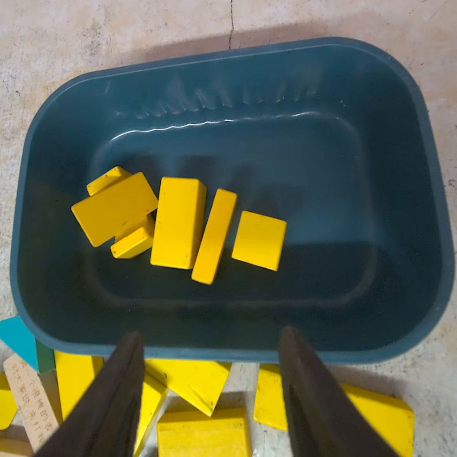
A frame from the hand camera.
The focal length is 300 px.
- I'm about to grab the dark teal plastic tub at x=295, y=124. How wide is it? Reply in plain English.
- Width-wise, the dark teal plastic tub at x=295, y=124 comes in at 0.165 m.
